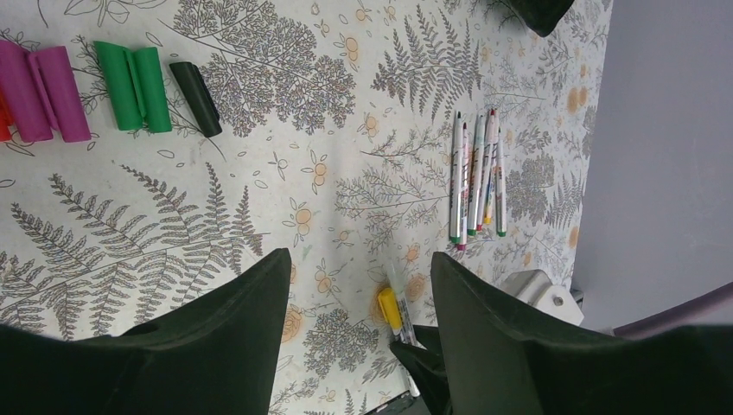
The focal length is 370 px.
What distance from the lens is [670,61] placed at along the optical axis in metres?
0.592

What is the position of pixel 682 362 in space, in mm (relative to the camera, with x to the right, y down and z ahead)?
(31, 15, 36)

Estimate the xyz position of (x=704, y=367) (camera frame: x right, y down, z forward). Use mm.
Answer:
(31, 14, 34)

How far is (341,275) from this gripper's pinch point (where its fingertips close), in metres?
0.159

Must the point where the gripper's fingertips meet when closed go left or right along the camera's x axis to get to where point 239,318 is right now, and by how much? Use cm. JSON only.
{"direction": "left", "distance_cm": 2.8}

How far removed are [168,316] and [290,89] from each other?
0.195 metres

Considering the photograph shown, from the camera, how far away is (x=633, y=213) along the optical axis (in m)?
0.648

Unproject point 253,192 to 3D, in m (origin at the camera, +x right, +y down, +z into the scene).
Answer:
(-0.075, -0.013, 0.242)

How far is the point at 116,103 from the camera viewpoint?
0.179 metres

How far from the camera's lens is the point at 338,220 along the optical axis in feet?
0.963

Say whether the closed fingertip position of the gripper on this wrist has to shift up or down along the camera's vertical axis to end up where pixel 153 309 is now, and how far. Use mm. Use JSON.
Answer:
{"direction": "down", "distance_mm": 37}

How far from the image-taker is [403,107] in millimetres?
322

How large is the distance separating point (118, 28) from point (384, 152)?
0.195m

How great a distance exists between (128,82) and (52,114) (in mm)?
35

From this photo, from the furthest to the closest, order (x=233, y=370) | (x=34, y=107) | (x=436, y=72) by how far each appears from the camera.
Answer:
(x=436, y=72) → (x=34, y=107) → (x=233, y=370)

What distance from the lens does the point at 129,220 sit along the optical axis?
7.78 inches

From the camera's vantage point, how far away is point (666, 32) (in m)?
0.593

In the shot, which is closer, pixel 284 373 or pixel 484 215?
pixel 284 373

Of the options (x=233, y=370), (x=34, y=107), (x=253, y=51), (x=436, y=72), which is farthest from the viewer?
(x=436, y=72)

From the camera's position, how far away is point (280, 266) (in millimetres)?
129

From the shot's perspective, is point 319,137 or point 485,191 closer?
point 319,137

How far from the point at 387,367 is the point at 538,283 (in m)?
0.195

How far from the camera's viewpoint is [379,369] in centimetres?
35.4

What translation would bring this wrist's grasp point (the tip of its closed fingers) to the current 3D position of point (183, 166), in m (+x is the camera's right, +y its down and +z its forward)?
(-0.103, -0.044, 0.062)

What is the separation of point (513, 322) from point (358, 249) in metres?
0.238

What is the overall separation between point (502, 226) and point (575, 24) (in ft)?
1.058

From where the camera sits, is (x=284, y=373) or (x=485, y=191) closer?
(x=284, y=373)
